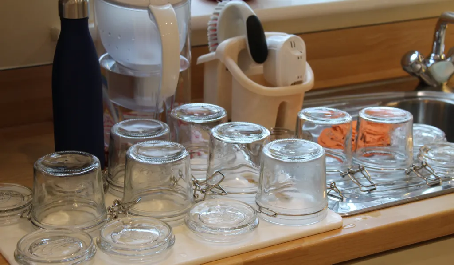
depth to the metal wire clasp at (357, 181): 4.5ft
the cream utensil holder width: 0.6ft
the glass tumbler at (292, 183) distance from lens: 4.2ft
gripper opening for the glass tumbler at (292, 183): 0.3ft
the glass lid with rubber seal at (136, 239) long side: 0.3ft
